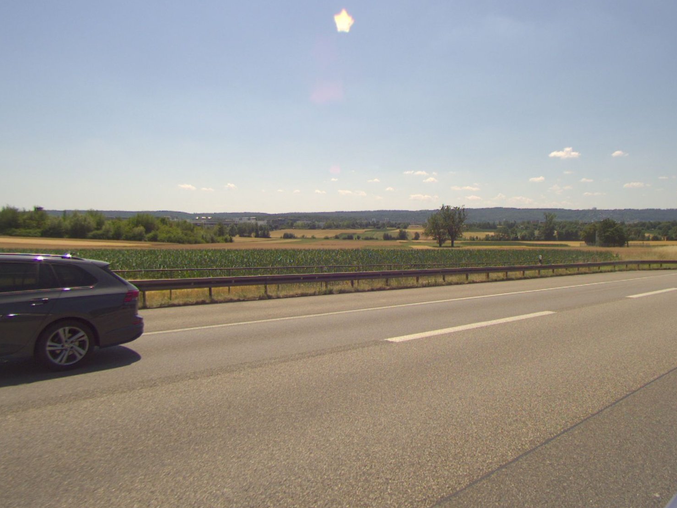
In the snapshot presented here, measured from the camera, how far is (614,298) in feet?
46.8

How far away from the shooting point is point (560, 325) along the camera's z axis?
30.5 feet

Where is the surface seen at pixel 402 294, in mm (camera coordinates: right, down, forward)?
(2221, 1348, 15885)

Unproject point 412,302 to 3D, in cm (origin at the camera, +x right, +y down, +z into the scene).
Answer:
(218, 136, 1339)

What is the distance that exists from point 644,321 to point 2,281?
37.5 feet

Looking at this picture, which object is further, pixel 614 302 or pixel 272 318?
pixel 614 302

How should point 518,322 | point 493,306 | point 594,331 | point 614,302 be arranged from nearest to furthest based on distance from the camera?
point 594,331, point 518,322, point 493,306, point 614,302

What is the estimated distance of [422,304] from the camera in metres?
12.7

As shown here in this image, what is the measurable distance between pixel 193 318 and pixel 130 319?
3.99 metres

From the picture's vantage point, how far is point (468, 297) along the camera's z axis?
1474 cm

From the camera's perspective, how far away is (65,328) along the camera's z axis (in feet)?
19.1

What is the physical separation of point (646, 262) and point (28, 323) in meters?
44.4

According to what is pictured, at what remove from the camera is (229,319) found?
10.2 meters

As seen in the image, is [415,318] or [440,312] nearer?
[415,318]

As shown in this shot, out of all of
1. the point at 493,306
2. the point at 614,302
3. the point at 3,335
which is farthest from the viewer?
the point at 614,302

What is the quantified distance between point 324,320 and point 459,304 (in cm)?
465

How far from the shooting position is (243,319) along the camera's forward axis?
398 inches

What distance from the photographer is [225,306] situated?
12.6 metres

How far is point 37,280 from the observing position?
5730mm

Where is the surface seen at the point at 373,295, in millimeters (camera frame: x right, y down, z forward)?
(1217, 1352, 15644)

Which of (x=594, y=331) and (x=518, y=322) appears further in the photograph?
(x=518, y=322)

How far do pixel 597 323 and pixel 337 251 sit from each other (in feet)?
111

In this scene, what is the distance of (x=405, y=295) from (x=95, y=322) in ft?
35.3
